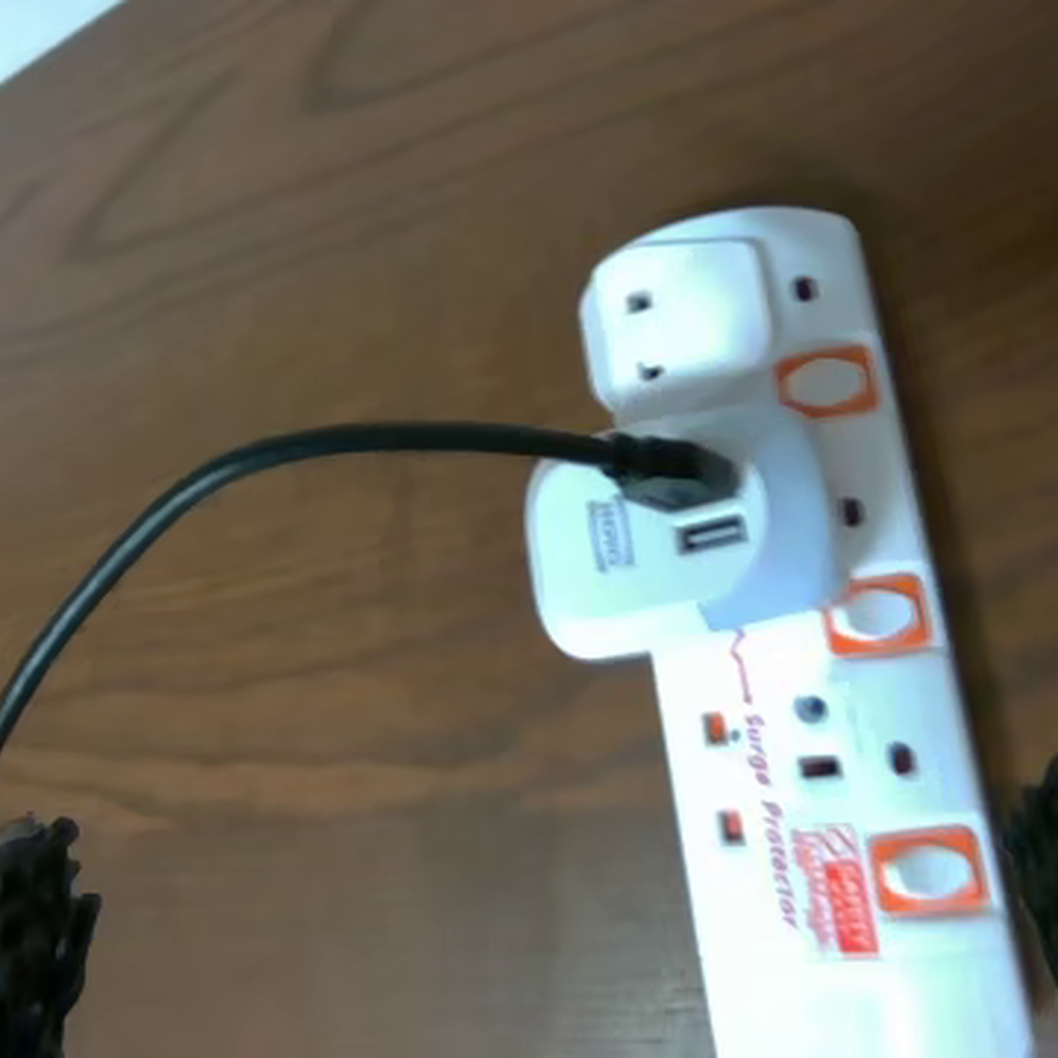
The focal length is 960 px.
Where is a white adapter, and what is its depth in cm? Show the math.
Location: (653, 577)
Opposite edges: (534, 566), (823, 490)
Apparent size = √((823 − 534)² + (566 − 490)²) = 299 px
Physical size ≈ 6.4 cm
Distance = focal length × physical size ÷ apparent size = 960 × 6.4 ÷ 299 = 20.5 cm
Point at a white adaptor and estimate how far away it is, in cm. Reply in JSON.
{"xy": [771, 586], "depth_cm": 19.0}
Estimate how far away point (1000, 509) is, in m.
0.220
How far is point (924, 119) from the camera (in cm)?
23.7
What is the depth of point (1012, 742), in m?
0.213
